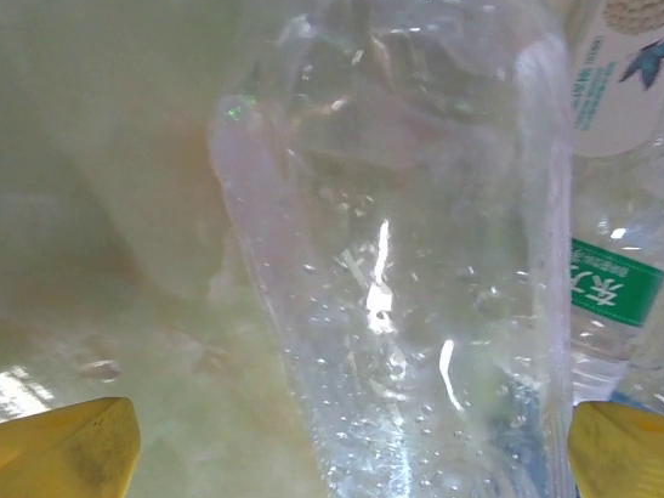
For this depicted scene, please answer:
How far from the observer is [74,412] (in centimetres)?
8.4

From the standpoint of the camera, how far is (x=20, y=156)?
95 mm

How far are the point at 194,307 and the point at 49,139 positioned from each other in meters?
0.050

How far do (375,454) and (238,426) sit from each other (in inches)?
1.91

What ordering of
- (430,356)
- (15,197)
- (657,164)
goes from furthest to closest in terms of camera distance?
(430,356), (657,164), (15,197)

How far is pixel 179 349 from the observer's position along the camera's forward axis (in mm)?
124

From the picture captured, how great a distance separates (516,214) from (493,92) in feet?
0.119

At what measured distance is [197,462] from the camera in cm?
13.8

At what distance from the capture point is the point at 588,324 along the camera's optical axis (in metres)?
0.140

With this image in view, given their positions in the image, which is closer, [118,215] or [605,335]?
[118,215]

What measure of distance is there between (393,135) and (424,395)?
0.082 meters

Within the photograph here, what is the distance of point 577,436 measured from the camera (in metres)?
0.090

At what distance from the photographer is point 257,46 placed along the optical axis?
0.359ft

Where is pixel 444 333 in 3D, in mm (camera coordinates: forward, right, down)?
(148, 35, 26)

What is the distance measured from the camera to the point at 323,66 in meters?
0.119

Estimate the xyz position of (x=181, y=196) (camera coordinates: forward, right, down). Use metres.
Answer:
(0.112, -0.035, -0.012)

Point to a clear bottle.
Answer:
[408, 272]

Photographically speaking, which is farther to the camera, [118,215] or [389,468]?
[389,468]
